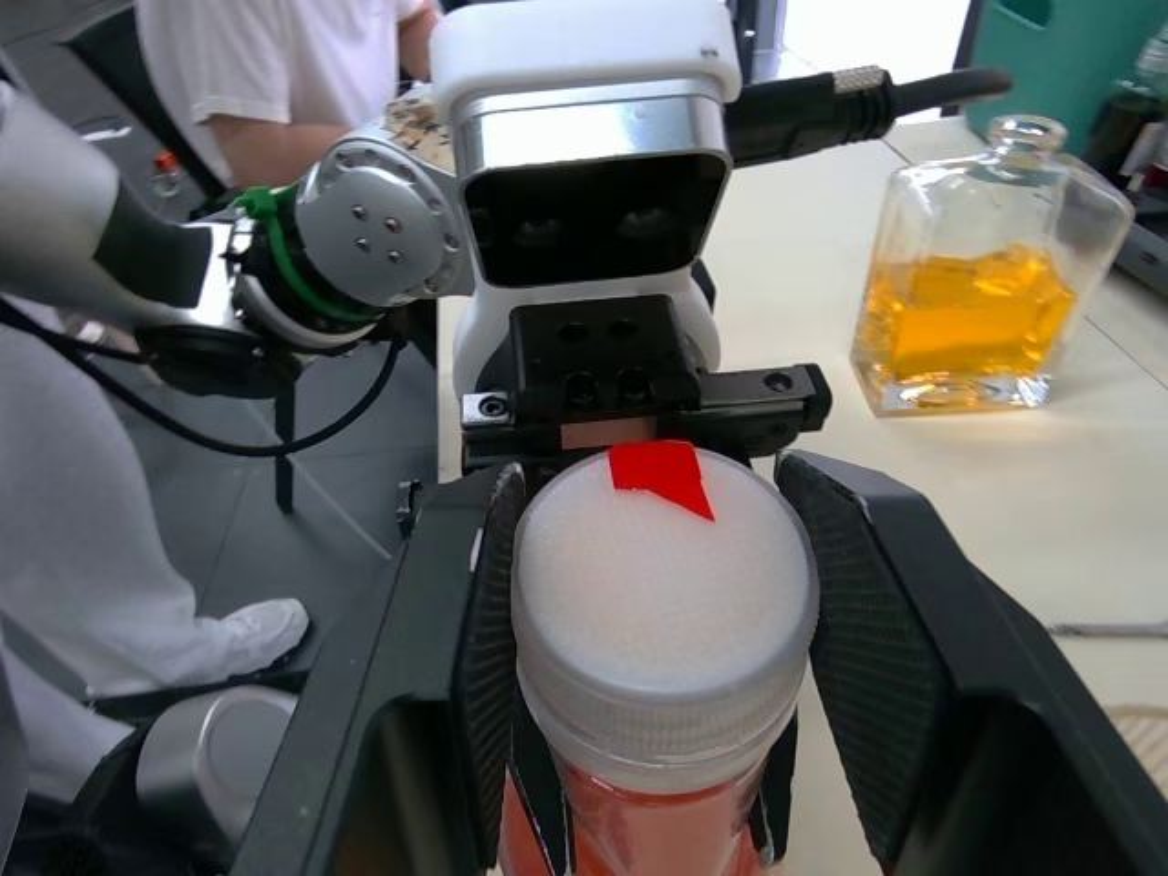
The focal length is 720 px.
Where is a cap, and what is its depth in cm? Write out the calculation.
Pixel: (661, 583)
Edge pixels: (513, 621), (813, 621)
Apparent size = 813 − 513 = 300 px
Actual size ≈ 3.4 cm
Distance = focal length × actual size / apparent size = 720 × 3.4 / 300 = 8.2 cm
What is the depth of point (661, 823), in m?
0.095
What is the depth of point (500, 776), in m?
0.075
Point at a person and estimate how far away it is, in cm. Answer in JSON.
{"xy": [274, 72], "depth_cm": 83.2}
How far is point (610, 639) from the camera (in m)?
0.079
